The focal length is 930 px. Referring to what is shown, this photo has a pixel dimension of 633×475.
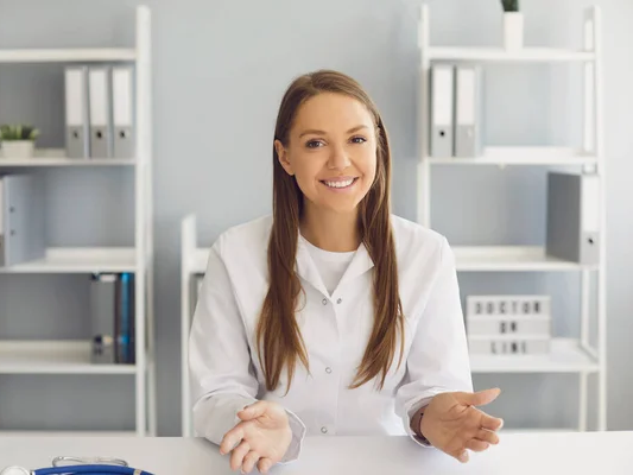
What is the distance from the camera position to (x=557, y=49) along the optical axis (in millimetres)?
3235

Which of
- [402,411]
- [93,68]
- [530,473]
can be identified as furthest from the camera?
[93,68]

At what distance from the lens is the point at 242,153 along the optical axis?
129 inches

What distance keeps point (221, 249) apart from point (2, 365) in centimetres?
170

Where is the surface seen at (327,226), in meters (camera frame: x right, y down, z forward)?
(0.02, -0.02, 1.67)

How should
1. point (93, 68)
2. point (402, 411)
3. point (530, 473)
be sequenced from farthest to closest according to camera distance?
point (93, 68) > point (402, 411) > point (530, 473)

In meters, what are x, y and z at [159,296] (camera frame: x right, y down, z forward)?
(-0.56, 0.21, 3.29)

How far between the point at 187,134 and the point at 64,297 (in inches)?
28.9

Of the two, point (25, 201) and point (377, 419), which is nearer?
point (377, 419)

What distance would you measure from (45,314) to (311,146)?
2.07 meters

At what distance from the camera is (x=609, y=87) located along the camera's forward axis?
10.8 feet

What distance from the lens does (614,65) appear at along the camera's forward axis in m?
3.28

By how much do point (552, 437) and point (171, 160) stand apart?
218 centimetres

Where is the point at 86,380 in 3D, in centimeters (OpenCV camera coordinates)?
(-83, 52, 334)

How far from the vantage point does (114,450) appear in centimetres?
128

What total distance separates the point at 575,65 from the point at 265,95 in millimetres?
1091

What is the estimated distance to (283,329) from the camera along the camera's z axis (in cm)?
159

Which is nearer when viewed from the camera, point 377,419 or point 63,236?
point 377,419

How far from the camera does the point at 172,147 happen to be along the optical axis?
3.26m

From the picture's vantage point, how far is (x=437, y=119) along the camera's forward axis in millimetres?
2960

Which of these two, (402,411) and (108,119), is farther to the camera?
(108,119)

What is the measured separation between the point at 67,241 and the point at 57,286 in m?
0.17

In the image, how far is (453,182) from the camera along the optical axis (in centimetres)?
330
